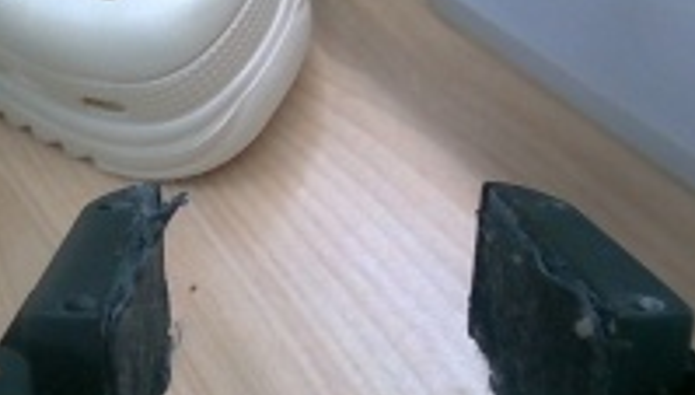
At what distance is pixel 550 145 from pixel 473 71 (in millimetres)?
39

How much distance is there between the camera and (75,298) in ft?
0.242

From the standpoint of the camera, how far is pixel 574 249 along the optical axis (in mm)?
86

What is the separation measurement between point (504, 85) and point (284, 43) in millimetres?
76

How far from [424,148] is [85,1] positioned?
114 millimetres

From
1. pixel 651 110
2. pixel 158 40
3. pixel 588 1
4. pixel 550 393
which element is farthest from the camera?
pixel 588 1

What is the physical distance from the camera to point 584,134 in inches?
9.71

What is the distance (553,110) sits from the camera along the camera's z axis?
25.3 centimetres

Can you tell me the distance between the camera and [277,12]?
9.26 inches

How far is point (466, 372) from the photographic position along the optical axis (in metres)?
0.205

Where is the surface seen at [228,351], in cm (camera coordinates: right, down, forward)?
(-3.4, 4.4, 21.4)

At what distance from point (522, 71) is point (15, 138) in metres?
0.182

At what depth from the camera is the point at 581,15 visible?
0.266 metres

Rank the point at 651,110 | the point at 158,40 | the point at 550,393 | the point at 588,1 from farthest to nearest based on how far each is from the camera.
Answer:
the point at 588,1, the point at 651,110, the point at 158,40, the point at 550,393

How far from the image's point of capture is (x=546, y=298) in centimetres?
8.4

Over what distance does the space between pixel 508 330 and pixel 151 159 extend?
0.168m

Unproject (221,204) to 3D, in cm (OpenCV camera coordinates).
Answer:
(-4.1, 0.2, 24.4)

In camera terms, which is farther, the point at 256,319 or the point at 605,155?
the point at 605,155

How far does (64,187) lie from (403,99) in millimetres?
120

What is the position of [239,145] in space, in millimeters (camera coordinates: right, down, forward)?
(-35, -17, 240)

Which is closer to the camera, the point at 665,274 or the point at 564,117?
the point at 665,274

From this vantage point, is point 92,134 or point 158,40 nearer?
point 158,40

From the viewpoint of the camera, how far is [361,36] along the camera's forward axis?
281 millimetres
